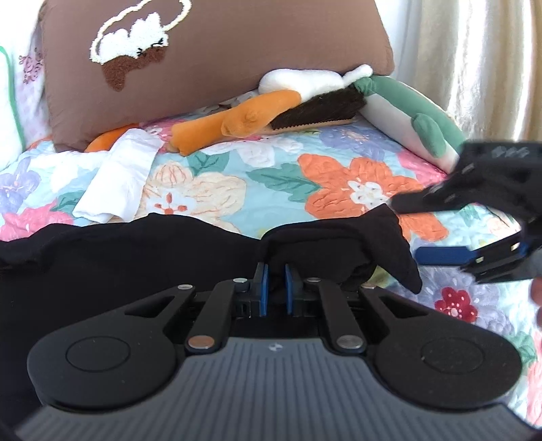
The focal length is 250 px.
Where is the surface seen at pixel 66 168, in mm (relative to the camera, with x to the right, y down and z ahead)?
(-273, -56, 250)

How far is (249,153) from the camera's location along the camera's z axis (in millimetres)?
304

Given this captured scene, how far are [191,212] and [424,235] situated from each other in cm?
23.3

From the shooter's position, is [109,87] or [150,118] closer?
[109,87]

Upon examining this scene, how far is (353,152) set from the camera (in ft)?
1.117

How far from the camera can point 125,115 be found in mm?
292

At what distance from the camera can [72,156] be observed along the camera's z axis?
0.264 meters

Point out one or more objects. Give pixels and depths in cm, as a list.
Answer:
- green plush (407, 112): 33.8 cm
- floral quilt (271, 176): 27.8 cm
- orange-and-white plush (237, 119): 22.3 cm
- dark brush (318, 109): 37.5 cm

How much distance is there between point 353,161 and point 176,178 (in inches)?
8.71

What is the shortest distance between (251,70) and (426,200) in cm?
30.0

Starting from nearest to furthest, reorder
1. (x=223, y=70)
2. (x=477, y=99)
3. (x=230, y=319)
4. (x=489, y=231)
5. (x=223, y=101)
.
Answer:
1. (x=230, y=319)
2. (x=489, y=231)
3. (x=223, y=70)
4. (x=223, y=101)
5. (x=477, y=99)

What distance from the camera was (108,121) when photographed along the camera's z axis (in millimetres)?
286

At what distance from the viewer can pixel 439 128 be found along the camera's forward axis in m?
0.300

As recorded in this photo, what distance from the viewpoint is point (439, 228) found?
0.783 ft

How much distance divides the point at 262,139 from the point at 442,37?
63.8 centimetres

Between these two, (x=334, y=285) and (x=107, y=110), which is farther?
(x=107, y=110)

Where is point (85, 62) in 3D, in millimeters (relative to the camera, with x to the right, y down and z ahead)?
(-260, -203, 232)

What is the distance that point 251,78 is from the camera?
0.335 m
